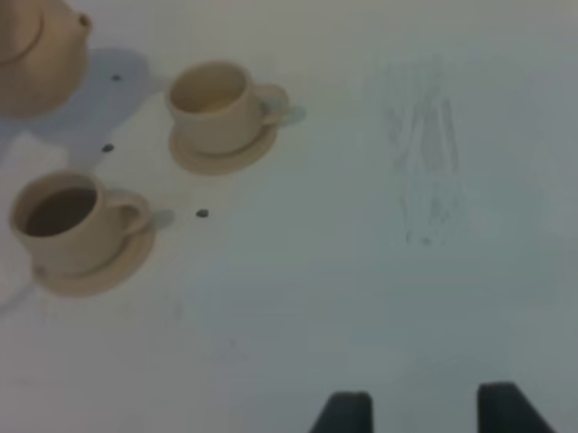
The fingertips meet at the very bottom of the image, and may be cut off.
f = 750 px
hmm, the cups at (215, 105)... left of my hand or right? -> Left, I think.
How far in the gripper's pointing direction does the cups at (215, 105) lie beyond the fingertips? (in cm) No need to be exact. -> Estimated 36 cm.
